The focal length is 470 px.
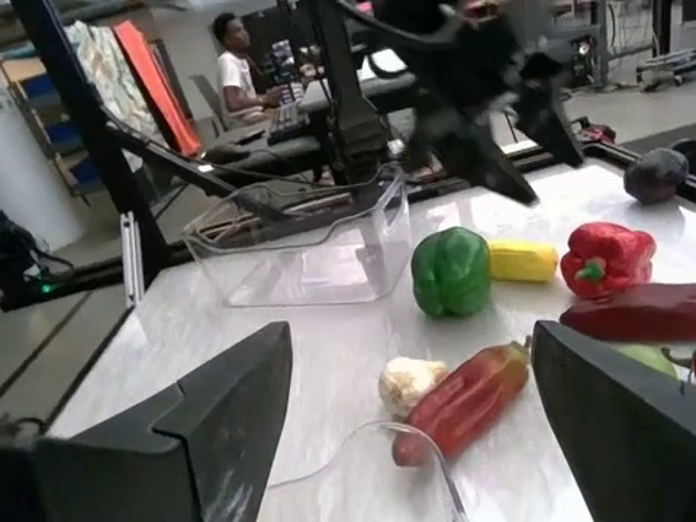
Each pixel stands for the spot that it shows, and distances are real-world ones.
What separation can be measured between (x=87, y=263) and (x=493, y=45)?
78.3cm

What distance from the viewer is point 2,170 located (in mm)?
3838

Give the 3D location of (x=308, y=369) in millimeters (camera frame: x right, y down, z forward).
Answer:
(-37, 102, 448)

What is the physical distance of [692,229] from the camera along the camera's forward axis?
47.7 cm

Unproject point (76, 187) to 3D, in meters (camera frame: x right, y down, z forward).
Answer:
(-2.621, -0.707, 4.648)

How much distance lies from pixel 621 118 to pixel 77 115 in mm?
4217

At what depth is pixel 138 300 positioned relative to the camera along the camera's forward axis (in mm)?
697

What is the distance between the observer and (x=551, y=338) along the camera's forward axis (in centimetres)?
9.4

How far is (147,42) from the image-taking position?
14.127 feet

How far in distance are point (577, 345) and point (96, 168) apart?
0.775 metres

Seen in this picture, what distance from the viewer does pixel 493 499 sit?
28.1cm

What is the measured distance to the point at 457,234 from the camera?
1.470 ft

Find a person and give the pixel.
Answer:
(239, 60)

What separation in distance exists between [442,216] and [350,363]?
1.053ft

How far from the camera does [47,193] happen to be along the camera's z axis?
13.414ft

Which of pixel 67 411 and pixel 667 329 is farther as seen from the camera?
pixel 67 411

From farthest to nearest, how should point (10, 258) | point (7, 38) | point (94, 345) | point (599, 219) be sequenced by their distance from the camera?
1. point (7, 38)
2. point (10, 258)
3. point (94, 345)
4. point (599, 219)
